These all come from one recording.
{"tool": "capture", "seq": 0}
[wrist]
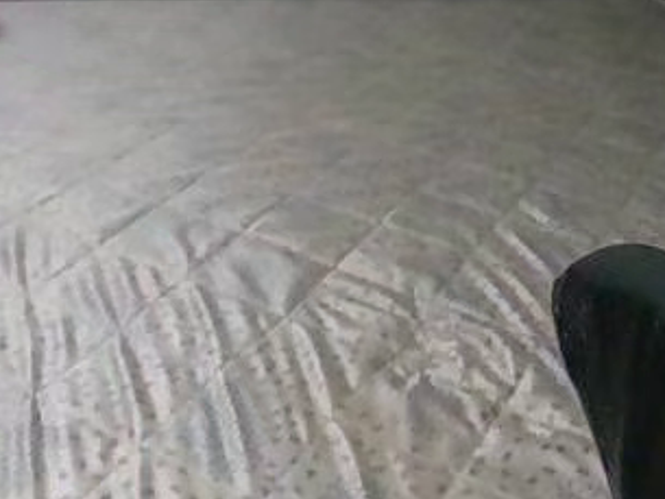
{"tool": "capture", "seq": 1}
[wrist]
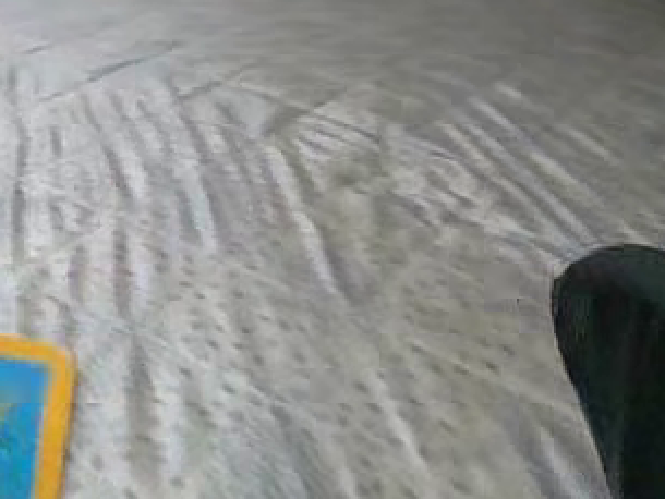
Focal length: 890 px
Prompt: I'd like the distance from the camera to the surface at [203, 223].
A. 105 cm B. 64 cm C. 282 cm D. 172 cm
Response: B.

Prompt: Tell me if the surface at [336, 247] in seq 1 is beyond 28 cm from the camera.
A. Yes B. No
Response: A.

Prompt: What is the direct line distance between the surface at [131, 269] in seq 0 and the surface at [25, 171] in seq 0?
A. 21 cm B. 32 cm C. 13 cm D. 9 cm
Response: A.

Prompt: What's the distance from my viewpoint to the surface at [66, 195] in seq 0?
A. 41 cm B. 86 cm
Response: B.

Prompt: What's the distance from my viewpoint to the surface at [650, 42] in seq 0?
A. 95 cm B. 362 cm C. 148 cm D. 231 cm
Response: C.

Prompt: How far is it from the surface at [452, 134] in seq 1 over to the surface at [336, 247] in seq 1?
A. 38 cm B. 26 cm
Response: B.

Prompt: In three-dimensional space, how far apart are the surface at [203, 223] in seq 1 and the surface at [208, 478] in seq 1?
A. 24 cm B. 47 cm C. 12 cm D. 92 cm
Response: A.

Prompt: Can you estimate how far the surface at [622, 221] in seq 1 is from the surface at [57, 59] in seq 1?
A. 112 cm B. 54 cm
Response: B.

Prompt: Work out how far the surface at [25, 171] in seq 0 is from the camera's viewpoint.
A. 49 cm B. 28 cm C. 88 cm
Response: C.

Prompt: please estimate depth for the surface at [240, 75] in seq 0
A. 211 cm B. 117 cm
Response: B.

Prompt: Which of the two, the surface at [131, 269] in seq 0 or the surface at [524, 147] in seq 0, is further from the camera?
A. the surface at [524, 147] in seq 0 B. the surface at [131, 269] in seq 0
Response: A.

